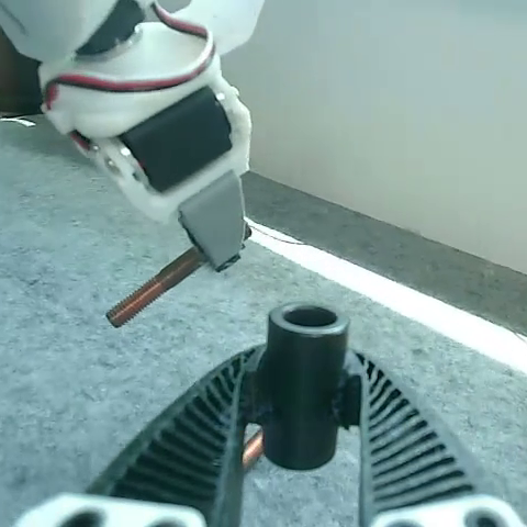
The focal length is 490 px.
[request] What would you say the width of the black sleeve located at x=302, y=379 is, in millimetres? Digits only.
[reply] 20
